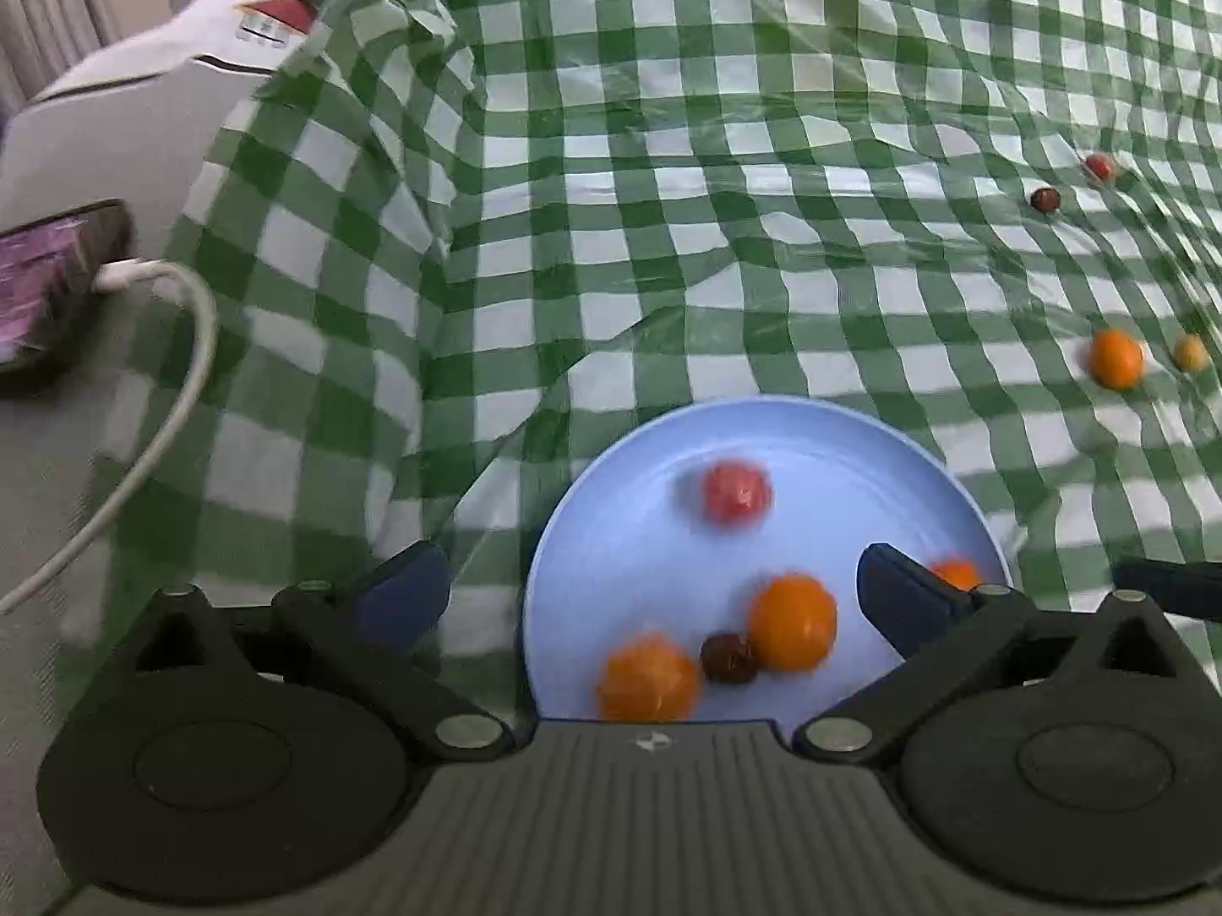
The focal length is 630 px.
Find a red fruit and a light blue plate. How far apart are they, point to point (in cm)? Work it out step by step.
Red fruit: at (738, 493), depth ≈ 26.3 cm
Light blue plate: at (846, 441), depth ≈ 28.3 cm
Offset in the image plane ≈ 5.7 cm
Depth offset = 28.3 − 26.3 = 2.0 cm
Total distance = √(offset in the image plane² + depth offset²) = √(5.7² + 2.0²) = 6.0 cm
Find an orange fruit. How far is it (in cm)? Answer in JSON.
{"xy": [1116, 358], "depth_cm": 31.8}
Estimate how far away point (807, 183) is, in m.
0.423
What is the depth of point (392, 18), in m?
0.284
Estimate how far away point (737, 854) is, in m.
0.043
